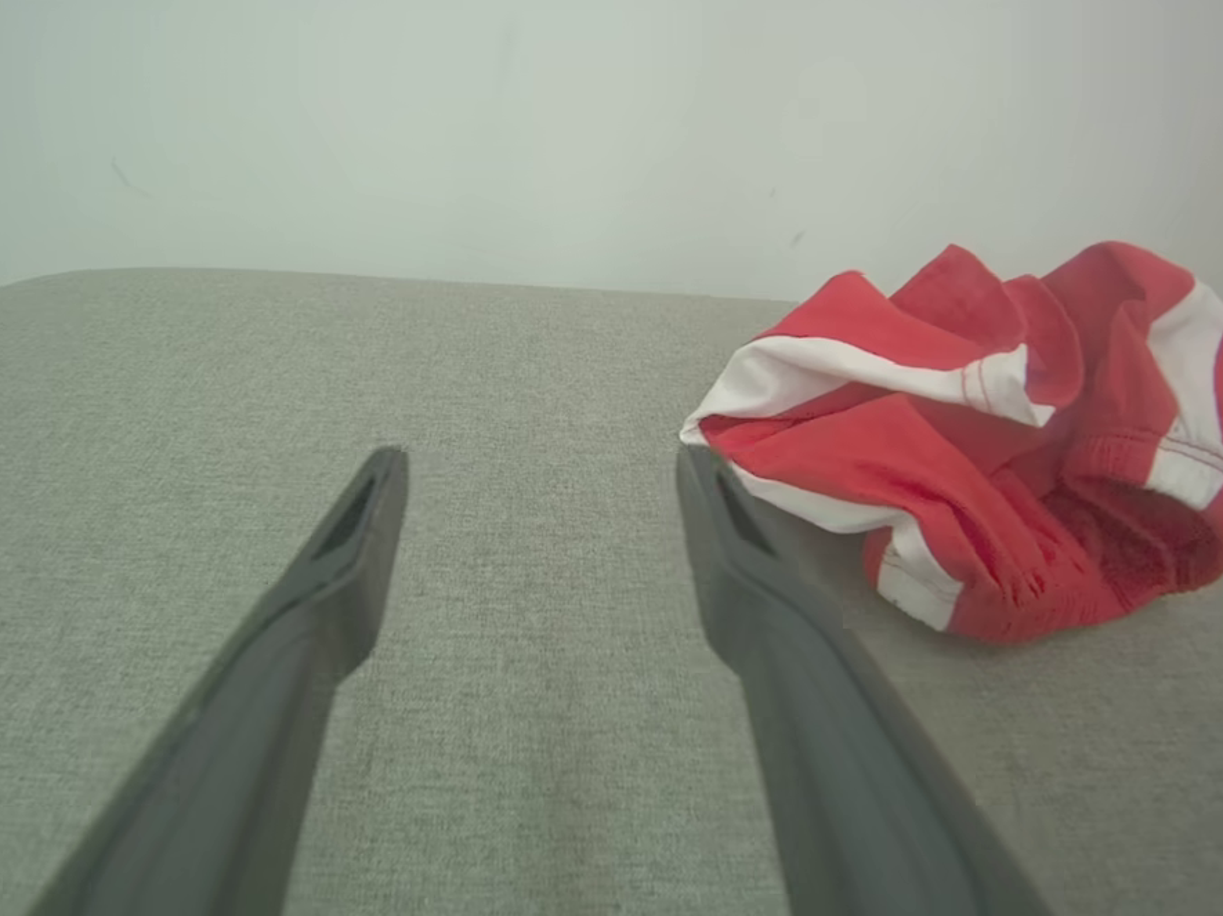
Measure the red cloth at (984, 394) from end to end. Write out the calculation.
Physical span ~ 16.4 cm
Endpoints: (835, 278), (1218, 576)
Span in pixels = sqrt((1218 - 835)**2 + (576 - 278)**2) = 485 px
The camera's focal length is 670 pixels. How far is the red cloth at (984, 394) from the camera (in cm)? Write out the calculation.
Distance from the camera = focal length * physical span / span in pixels = 670 * 16.4 / 485 = 22.7 cm
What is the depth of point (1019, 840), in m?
0.170
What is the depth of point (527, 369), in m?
0.334
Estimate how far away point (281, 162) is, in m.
0.565
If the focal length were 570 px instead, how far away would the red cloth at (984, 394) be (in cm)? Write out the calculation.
Distance from the camera = focal length * physical span / span in pixels = 570 * 16.4 / 485 = 19.3 cm
